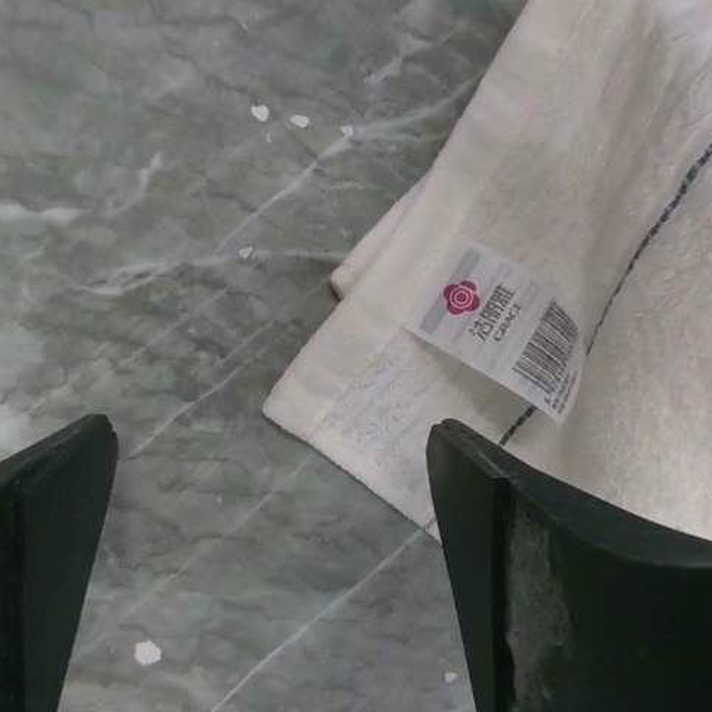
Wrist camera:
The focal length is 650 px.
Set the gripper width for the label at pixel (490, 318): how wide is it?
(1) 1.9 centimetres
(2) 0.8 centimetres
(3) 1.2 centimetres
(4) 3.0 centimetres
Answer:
(4)
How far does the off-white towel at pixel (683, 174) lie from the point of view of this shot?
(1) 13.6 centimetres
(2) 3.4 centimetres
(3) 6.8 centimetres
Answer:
(1)
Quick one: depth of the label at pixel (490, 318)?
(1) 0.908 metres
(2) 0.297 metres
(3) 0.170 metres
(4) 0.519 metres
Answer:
(3)
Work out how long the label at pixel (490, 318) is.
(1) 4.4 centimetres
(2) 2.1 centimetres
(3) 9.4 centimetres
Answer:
(1)
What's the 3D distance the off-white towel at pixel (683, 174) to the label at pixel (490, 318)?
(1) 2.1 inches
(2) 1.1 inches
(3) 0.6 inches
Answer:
(1)
